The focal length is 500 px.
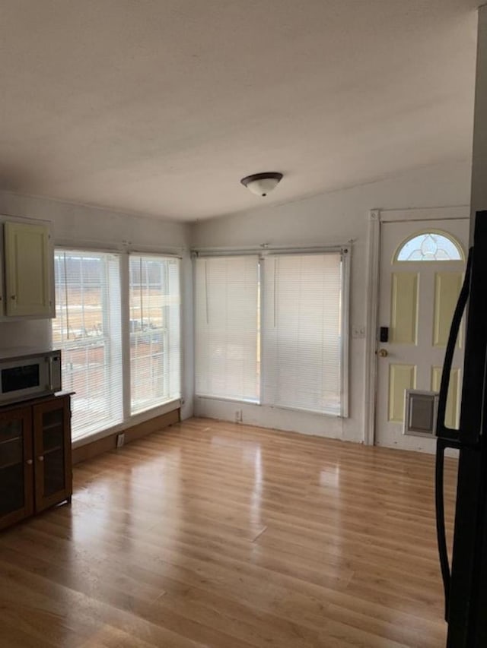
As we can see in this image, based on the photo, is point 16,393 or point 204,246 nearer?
point 16,393

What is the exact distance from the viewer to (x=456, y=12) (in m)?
1.88

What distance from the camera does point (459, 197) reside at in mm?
4293

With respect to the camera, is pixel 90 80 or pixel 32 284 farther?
pixel 32 284

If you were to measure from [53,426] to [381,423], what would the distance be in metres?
2.95

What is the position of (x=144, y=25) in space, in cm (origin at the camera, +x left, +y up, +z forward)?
(34, 102, 170)

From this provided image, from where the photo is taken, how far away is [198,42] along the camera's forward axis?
1851 millimetres

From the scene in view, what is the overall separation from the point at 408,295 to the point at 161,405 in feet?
8.89

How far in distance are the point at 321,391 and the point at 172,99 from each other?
3.33 m

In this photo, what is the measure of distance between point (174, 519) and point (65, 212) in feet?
8.35

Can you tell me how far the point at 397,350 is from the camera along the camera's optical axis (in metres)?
4.60

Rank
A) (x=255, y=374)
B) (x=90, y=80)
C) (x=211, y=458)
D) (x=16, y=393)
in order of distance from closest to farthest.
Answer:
(x=90, y=80) → (x=16, y=393) → (x=211, y=458) → (x=255, y=374)

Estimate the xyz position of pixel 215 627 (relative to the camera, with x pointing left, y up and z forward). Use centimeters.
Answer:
(13, -138, 225)

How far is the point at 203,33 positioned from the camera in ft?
5.89

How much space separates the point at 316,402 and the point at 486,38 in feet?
11.9

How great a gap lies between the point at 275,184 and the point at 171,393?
263 centimetres

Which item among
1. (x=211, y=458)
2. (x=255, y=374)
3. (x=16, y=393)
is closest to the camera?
(x=16, y=393)

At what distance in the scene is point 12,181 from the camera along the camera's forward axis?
3.41 m

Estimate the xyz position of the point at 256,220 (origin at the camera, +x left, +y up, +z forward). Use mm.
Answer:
(-131, 1081, 5184)

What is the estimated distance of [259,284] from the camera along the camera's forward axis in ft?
17.0

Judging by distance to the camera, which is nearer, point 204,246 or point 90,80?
point 90,80

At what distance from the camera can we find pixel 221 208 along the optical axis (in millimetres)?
4973

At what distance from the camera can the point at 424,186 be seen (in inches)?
174
